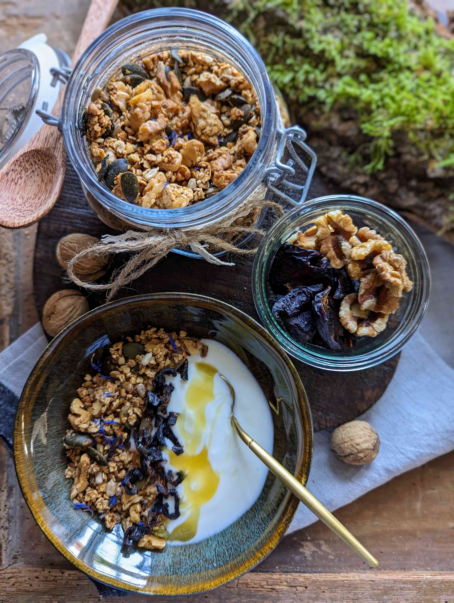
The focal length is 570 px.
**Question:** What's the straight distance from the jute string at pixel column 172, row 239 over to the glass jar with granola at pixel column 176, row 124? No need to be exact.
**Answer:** 7 cm

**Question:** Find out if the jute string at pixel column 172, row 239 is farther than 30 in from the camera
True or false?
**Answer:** false

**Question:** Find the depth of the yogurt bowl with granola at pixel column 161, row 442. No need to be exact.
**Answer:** 36 cm

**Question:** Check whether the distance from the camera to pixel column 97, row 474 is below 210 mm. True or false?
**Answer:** false

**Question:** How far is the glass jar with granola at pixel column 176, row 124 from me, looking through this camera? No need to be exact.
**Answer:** 33 cm

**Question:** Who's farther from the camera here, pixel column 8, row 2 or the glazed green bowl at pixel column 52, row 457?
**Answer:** pixel column 8, row 2

